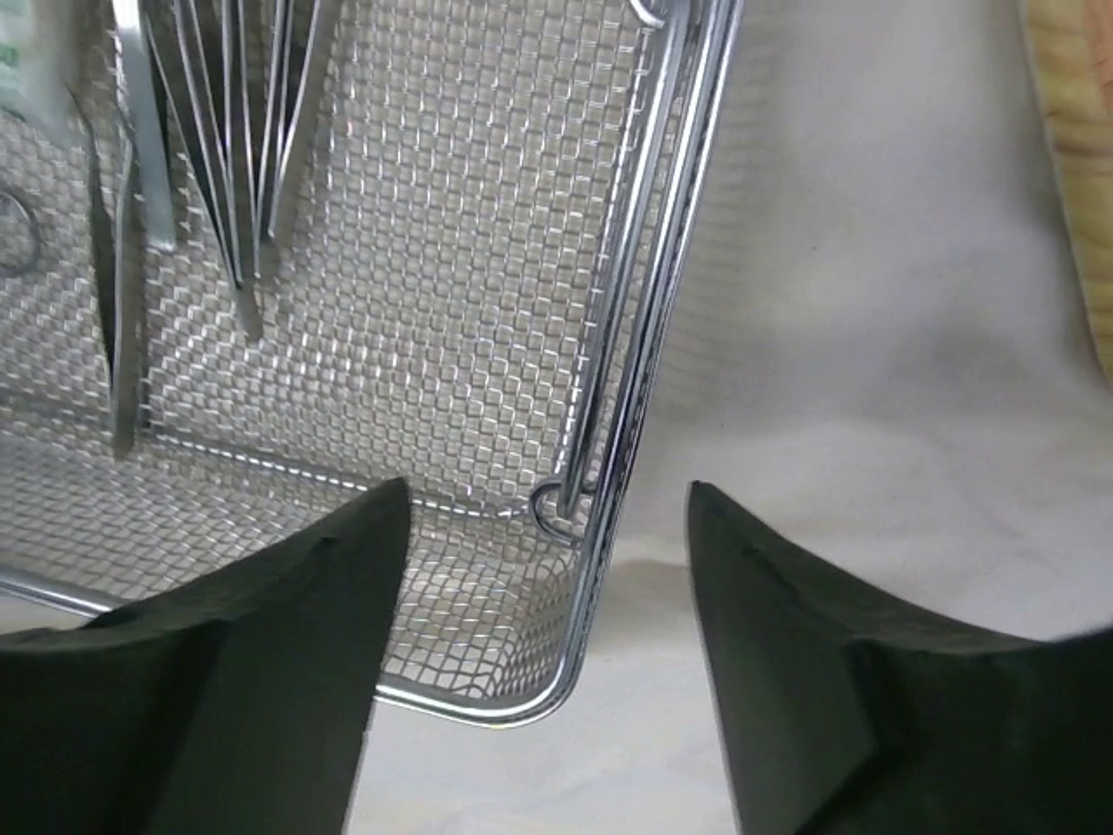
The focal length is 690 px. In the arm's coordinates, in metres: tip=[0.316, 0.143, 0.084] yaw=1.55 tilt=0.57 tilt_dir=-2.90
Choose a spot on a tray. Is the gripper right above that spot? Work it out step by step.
Tray: pixel (465, 305)
Going straight down, the gripper lands at: (591, 403)
Gap right in the picture ~ -0.040 m
Gap up in the picture ~ 0.030 m
Picture right, in the arm's axes = (cos(yaw), sin(yaw)) = (cos(1.55), sin(1.55)) = (0.021, 1.000)
Picture up, in the arm's axes = (-sin(yaw), cos(yaw)) = (-1.000, 0.021)
Move = gap right * picture right + gap up * picture up = -0.040 * (0.021, 1.000) + 0.030 * (-1.000, 0.021) = (-0.031, -0.039) m
New position = tip + move = (0.316, 0.143) + (-0.031, -0.039) = (0.285, 0.104) m
Length of the move = sqrt((-0.031)**2 + (-0.039)**2) = 0.050 m
Lined up (within 0.02 m)? 0.050 >= 0.02, so no
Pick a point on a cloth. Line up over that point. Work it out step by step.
Cloth: pixel (879, 374)
Going straight down, the gripper lands at: (591, 403)
Gap right in the picture ~ 0.084 m
Gap up in the picture ~ 0.013 m
Picture right, in the arm's axes = (cos(yaw), sin(yaw)) = (cos(1.55), sin(1.55)) = (0.021, 1.000)
Picture up, in the arm's axes = (-sin(yaw), cos(yaw)) = (-1.000, 0.021)
Move = gap right * picture right + gap up * picture up = 0.084 * (0.021, 1.000) + 0.013 * (-1.000, 0.021) = (-0.011, 0.084) m
New position = tip + move = (0.316, 0.143) + (-0.011, 0.084) = (0.305, 0.227) m
Length of the move = sqrt((-0.011)**2 + 0.084**2) = 0.085 m
Lined up before moving (within 0.02 m)? 0.085 >= 0.02, so no
